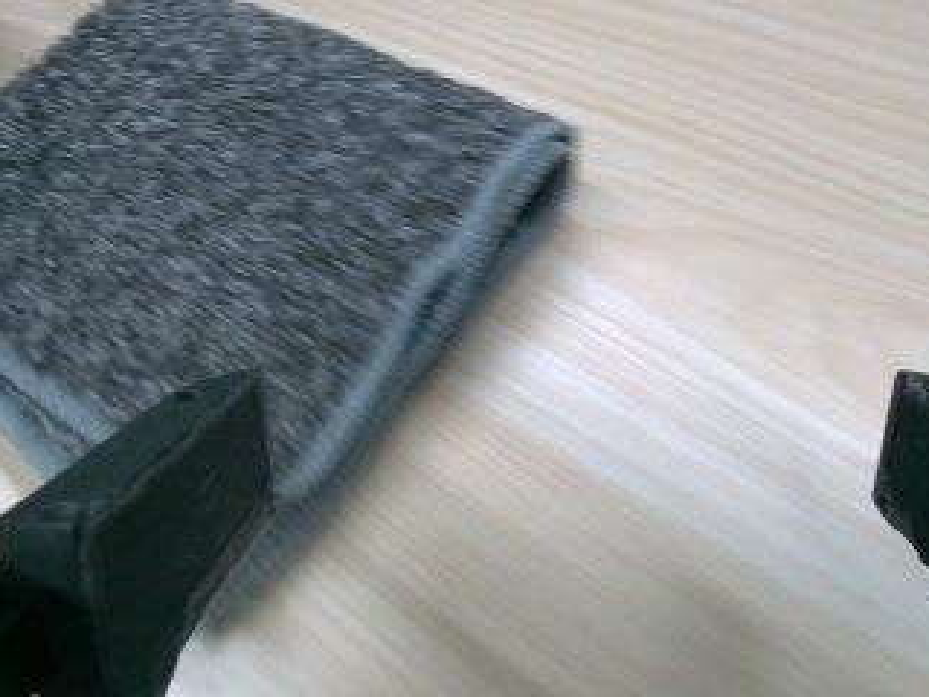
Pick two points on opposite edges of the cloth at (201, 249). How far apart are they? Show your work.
True span ≈ 12.2 cm
Edge pixels: (21, 448), (380, 53)
Apparent span = sqrt((380 - 21)^2 + (448 - 53)^2) = 534 px
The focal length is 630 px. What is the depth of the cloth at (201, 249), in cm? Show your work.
Depth = focal length * true span / apparent span = 630 * 12.2 / 534 = 14.4 cm
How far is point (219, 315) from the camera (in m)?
0.14
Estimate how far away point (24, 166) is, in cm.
16.0
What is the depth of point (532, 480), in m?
0.13
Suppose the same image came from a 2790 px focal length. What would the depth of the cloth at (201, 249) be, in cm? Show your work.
Depth = focal length * true span / apparent span = 2790 * 12.2 / 534 = 63.7 cm
